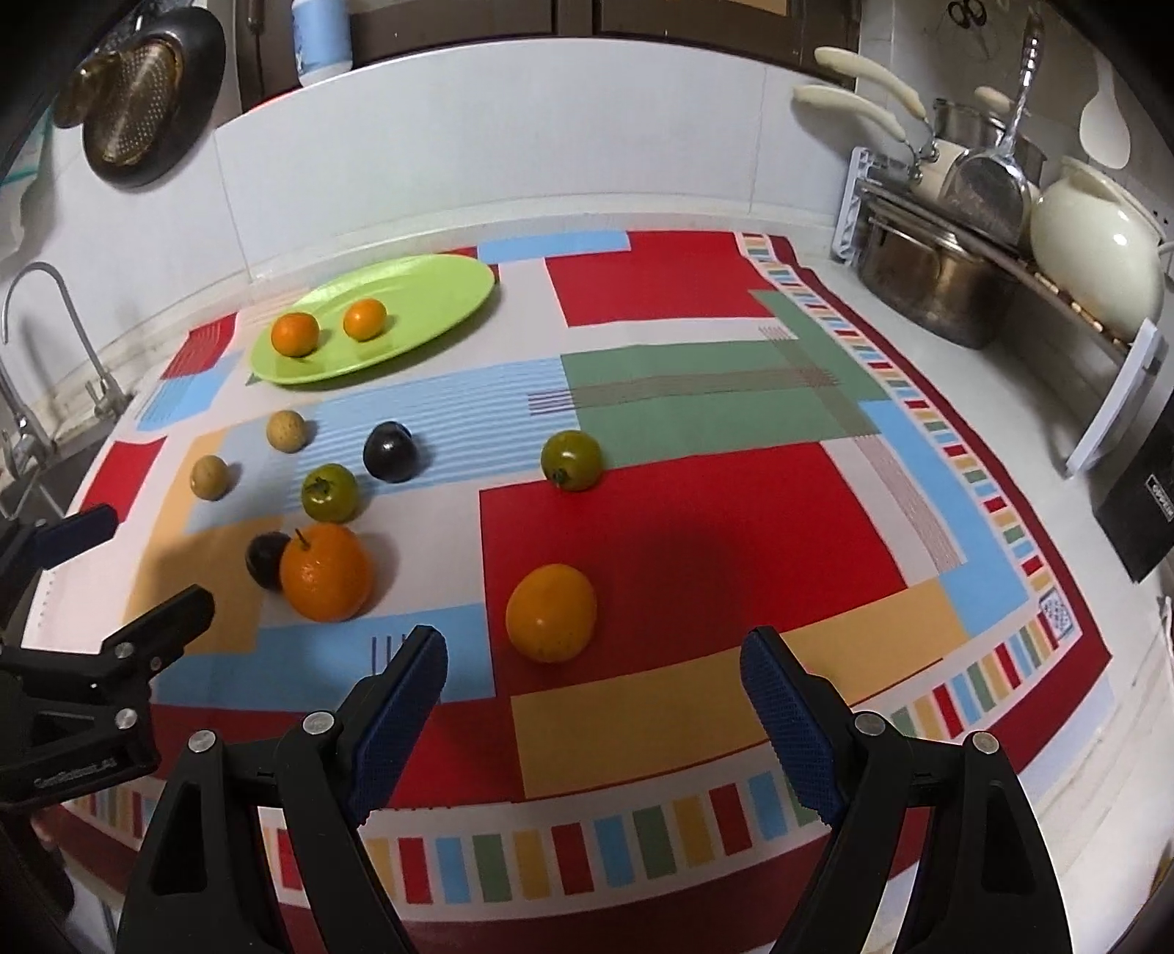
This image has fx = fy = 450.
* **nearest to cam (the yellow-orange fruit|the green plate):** The yellow-orange fruit.
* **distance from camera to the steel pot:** 12in.
